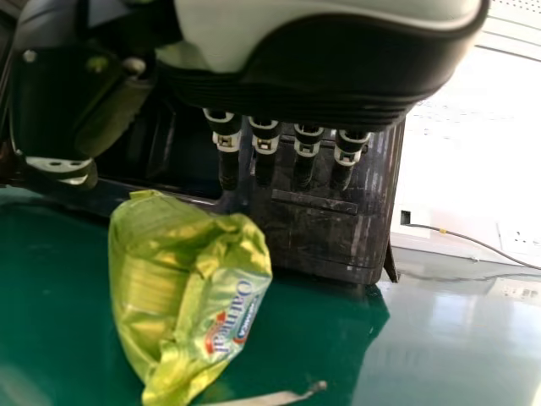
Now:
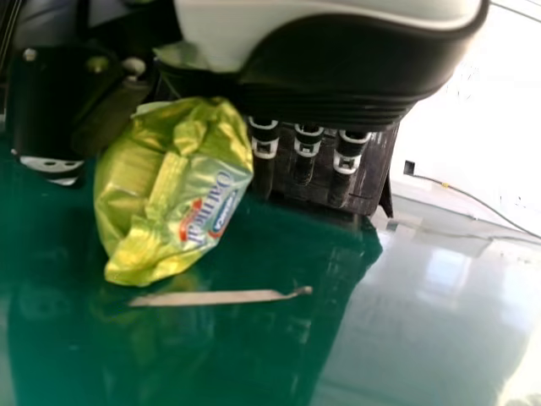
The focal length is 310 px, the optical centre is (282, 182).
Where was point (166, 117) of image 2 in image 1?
[185, 240]
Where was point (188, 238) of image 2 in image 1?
[214, 349]
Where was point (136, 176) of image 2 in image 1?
[157, 297]
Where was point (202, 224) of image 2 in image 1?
[227, 333]
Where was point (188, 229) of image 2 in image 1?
[213, 341]
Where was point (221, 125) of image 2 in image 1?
[242, 243]
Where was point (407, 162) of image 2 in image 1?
[402, 212]
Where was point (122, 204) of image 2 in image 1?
[146, 326]
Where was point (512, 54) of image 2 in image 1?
[494, 91]
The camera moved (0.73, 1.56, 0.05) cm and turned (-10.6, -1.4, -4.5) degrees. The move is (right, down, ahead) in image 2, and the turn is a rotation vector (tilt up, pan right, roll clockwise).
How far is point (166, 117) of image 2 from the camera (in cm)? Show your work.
In image 1: (185, 240)
Lens distortion: too large to triangulate
Depth ≈ 7.9 cm
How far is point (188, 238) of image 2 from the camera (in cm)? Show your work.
In image 1: (214, 349)
Lens distortion: too large to triangulate
Depth ≈ 9.2 cm
